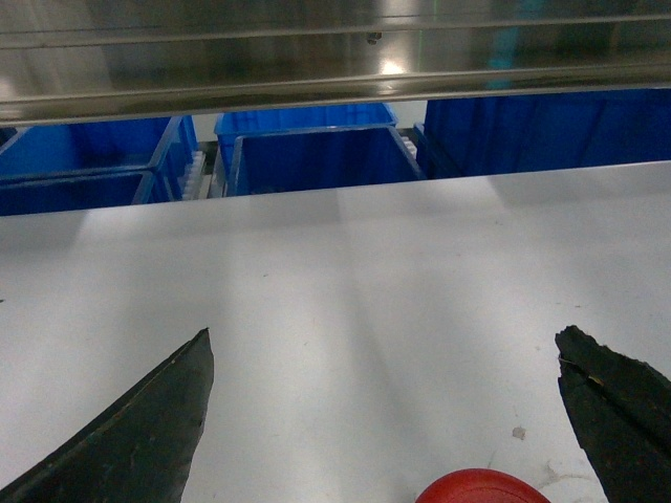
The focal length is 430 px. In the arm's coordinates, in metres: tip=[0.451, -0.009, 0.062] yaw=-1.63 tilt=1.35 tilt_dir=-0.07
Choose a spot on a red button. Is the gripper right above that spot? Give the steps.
Red button: at (476, 484)
Where the gripper would land: (366, 496)
Gap right in the image ~ 0.040 m
Gap up in the image ~ 0.000 m
Image right, in the arm's axes = (cos(yaw), sin(yaw)) = (cos(-1.63), sin(-1.63)) = (-0.059, -0.998)
Image up, in the arm's axes = (-sin(yaw), cos(yaw)) = (0.998, -0.059)
Move = gap right * image right + gap up * image up = 0.040 * (-0.059, -0.998) + 0.000 * (0.998, -0.059) = (-0.002, -0.040) m
Goal = tip + move = (0.451, -0.009) + (-0.002, -0.040) = (0.449, -0.049) m
Length of the move = sqrt((-0.002)**2 + (-0.040)**2) = 0.040 m
Lined up (within 0.02 m)? 0.040 >= 0.02, so no
